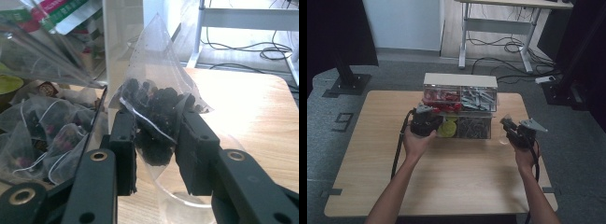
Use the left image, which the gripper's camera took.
In this picture, how far from the camera is point [66, 71] (metres)?
Somewhere near 0.146 m.

Need depth of point [133, 113] from the camera. In metres, please.
Somewhere near 0.093 m.

Quick check: how far is point [191, 179] from point [133, 113] (metres)?
It's about 0.037 m.

Could you tell me how far apart point [225, 62] and point [290, 22] really are (metres)?
~0.486 m

Answer this for the image: point [290, 22] closer to the camera than point [106, 169]? (yes/no)
no

What's the distance to point [191, 179] from the camera position (metres)?
It's 0.081 m away.

